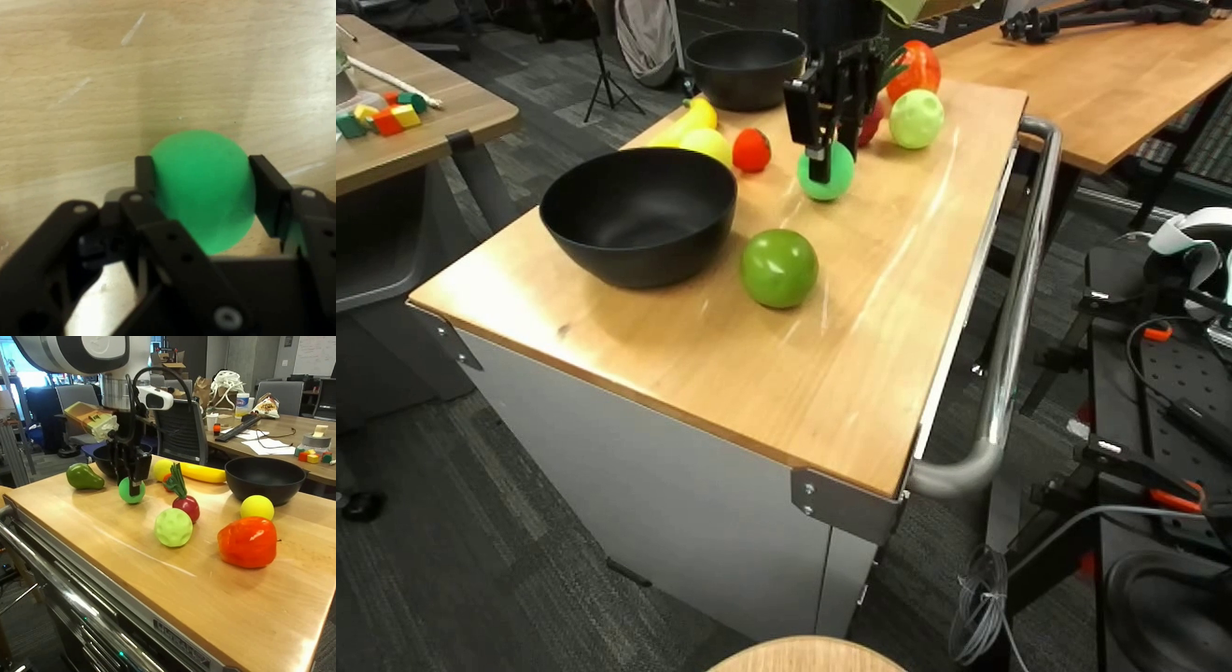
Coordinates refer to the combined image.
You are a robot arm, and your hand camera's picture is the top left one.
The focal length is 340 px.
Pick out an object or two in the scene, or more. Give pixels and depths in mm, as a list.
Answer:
- green ball (204, 191): 142 mm

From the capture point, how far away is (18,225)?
196 mm

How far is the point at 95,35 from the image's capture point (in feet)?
0.541

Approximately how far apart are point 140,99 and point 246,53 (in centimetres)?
5.9

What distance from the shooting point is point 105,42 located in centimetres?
16.7

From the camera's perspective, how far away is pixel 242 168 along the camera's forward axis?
0.151 m

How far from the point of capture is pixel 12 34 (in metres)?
0.160

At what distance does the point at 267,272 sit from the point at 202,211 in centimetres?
5.4

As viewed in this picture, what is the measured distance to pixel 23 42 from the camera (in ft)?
0.531

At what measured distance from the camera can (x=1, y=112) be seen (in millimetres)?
172

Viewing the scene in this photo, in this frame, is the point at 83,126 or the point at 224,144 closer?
the point at 224,144

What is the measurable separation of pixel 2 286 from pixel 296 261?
0.249 ft

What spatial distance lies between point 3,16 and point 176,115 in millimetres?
96

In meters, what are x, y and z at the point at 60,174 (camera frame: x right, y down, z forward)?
(-0.060, 0.004, 0.188)

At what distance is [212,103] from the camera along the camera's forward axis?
0.185 metres

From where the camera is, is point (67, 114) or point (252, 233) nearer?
point (67, 114)

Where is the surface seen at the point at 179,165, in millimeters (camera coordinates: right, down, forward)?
(5, -1, 148)
